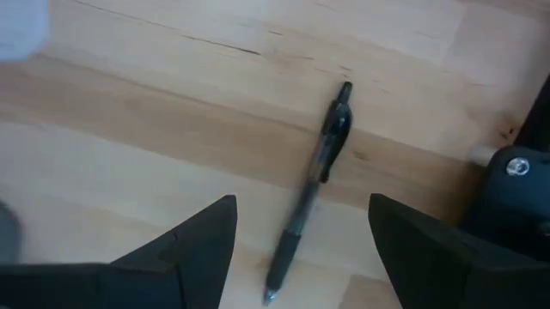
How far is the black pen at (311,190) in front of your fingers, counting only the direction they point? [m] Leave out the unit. 0.043
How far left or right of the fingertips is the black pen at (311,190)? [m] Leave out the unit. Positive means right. 0.009
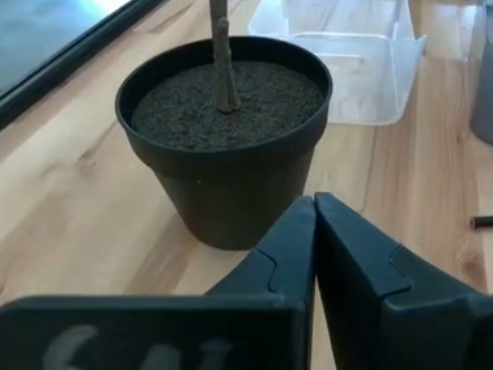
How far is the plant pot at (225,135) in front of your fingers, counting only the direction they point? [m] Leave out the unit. 0.121
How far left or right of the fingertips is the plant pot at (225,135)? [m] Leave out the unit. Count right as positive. -0.036
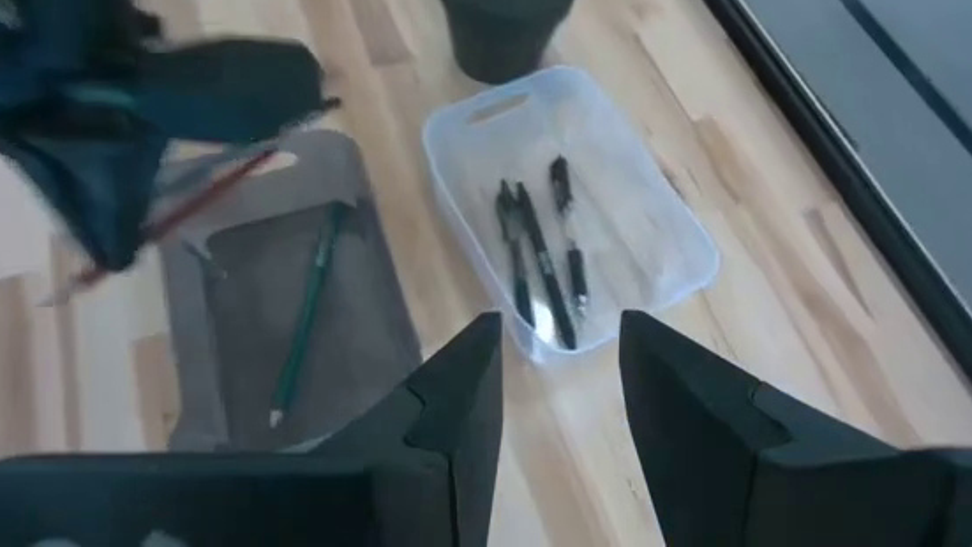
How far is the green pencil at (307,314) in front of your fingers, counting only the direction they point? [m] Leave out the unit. 0.261
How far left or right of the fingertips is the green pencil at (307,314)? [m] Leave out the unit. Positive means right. -0.151
